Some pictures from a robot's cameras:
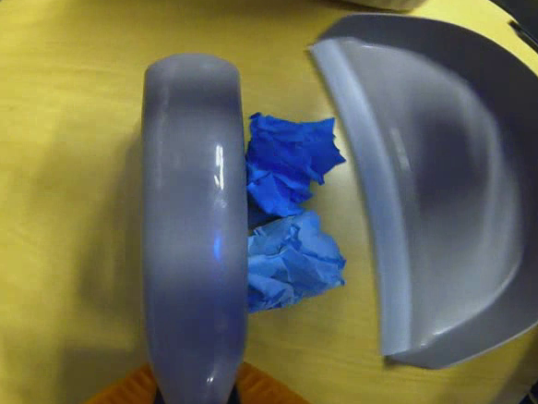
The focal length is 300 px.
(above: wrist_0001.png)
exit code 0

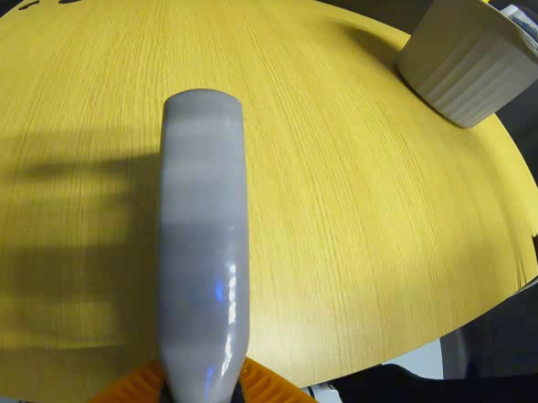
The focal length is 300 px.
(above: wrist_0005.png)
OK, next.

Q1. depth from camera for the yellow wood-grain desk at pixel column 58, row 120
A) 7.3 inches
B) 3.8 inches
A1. A) 7.3 inches

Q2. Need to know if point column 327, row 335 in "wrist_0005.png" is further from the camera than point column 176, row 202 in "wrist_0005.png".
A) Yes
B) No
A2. A) Yes

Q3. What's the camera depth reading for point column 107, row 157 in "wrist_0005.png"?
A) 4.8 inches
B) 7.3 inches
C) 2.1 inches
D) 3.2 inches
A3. B) 7.3 inches

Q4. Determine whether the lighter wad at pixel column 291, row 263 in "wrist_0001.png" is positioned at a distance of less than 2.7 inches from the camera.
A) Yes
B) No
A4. B) No

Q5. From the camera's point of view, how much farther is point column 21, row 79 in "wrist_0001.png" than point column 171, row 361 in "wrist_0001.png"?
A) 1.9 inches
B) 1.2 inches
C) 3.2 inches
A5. A) 1.9 inches

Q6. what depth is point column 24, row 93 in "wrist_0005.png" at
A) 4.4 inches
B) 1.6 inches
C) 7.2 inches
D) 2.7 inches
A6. C) 7.2 inches

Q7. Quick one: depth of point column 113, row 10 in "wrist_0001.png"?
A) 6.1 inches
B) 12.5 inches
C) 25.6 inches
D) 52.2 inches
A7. A) 6.1 inches

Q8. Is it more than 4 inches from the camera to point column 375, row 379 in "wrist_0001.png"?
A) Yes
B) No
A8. A) Yes

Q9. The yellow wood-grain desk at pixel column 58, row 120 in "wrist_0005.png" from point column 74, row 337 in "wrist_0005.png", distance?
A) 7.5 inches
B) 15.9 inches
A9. A) 7.5 inches

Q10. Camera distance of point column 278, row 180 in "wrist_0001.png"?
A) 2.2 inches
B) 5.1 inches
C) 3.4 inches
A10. B) 5.1 inches

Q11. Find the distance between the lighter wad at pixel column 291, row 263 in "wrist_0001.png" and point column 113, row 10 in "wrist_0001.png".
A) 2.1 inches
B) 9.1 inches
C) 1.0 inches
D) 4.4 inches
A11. B) 9.1 inches

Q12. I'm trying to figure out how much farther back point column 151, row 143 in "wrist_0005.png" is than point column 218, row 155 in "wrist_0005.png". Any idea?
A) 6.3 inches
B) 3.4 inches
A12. B) 3.4 inches

